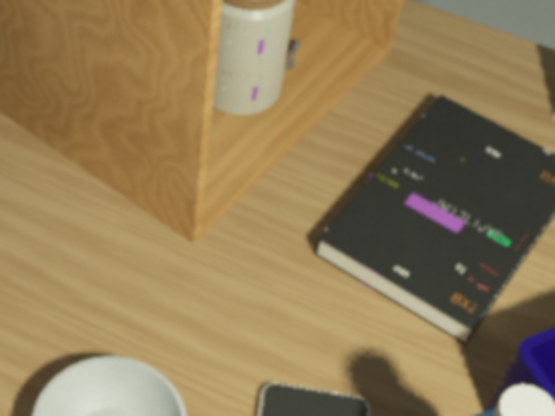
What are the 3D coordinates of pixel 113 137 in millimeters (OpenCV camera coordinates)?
(-123, -53, 836)

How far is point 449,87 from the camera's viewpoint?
99.5cm

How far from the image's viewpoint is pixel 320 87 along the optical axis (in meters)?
0.966

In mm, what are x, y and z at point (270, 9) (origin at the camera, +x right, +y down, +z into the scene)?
(-6, -150, 850)

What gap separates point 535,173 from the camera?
0.915m

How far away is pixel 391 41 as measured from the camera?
100.0 cm

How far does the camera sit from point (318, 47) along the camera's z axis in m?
0.996

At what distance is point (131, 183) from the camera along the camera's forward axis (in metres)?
0.863

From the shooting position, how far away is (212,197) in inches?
34.63

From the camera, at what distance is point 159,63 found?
0.741m
